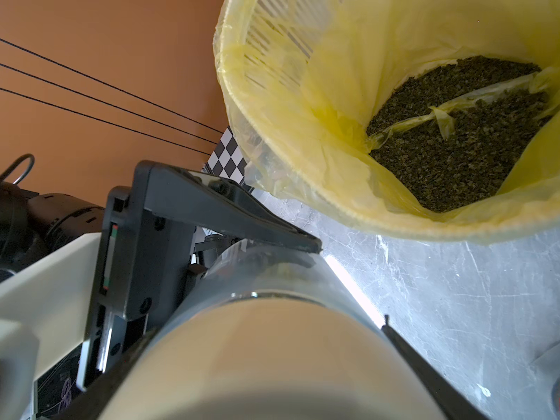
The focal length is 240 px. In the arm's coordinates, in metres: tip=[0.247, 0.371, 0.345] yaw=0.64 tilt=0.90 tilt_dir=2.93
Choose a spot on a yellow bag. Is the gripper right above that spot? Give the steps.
Yellow bag: pixel (314, 62)
Spot straight below the gripper: (415, 273)
Error right in the picture: about -0.046 m
Error up in the picture: about 0.219 m
Picture right, in the arm's axes = (cos(yaw), sin(yaw)) = (cos(0.64), sin(0.64)) = (0.802, 0.597)
Picture up, in the arm's axes = (-sin(yaw), cos(yaw)) = (-0.597, 0.802)
Move = error right * picture right + error up * picture up = -0.046 * (0.802, 0.597) + 0.219 * (-0.597, 0.802) = (-0.168, 0.148) m
Target = tip + move = (0.247, 0.371) + (-0.168, 0.148) = (0.079, 0.519) m
Distance to move = sqrt((-0.168)^2 + 0.148^2) = 0.224 m
Lined up (within 0.02 m)? 0.224 >= 0.02, so no
